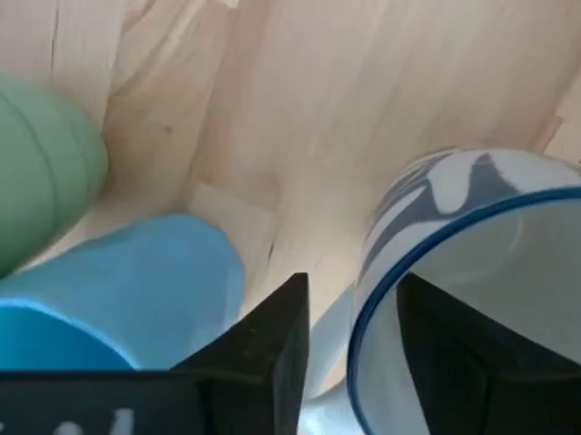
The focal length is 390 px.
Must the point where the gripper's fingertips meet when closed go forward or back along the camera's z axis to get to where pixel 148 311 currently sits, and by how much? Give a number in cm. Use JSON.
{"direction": "forward", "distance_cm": 2.0}

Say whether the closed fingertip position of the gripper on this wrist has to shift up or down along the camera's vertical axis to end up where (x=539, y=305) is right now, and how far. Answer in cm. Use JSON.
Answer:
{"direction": "down", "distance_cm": 2.1}

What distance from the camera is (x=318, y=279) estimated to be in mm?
200

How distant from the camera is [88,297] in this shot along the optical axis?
4.63 inches

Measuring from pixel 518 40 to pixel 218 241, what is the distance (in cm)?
15.6

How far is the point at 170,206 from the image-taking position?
20.2 cm

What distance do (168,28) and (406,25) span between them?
0.330 ft

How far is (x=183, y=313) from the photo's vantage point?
141 millimetres

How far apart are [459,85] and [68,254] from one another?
0.16 metres

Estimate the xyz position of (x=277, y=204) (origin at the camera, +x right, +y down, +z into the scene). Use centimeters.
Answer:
(-0.6, -0.6, 19.1)

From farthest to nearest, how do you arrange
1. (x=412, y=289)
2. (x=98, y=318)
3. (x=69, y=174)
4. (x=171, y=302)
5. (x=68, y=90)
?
1. (x=68, y=90)
2. (x=69, y=174)
3. (x=171, y=302)
4. (x=98, y=318)
5. (x=412, y=289)

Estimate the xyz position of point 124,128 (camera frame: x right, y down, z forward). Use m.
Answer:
(-0.079, -0.042, 0.193)

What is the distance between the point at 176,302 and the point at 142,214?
8.2 centimetres

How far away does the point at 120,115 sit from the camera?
0.628 ft

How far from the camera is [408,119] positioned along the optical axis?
16.6 centimetres

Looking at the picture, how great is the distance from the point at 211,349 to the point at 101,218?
0.17 metres

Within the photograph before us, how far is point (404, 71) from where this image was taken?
0.16 m

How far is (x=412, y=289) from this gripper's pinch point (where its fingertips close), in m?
0.02

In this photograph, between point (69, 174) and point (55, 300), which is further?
point (69, 174)

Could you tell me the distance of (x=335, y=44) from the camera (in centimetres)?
16.2

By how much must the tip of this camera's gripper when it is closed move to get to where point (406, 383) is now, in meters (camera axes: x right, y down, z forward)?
(0.017, 0.033, 0.012)

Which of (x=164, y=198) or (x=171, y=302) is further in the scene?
(x=164, y=198)

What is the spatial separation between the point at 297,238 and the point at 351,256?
0.093ft

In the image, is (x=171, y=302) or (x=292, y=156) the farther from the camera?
(x=292, y=156)

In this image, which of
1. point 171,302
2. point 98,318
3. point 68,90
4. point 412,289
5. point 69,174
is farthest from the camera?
point 68,90

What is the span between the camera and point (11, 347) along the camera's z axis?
0.15 m

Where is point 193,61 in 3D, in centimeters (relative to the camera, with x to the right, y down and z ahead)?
(-4.2, -6.9, 17.6)
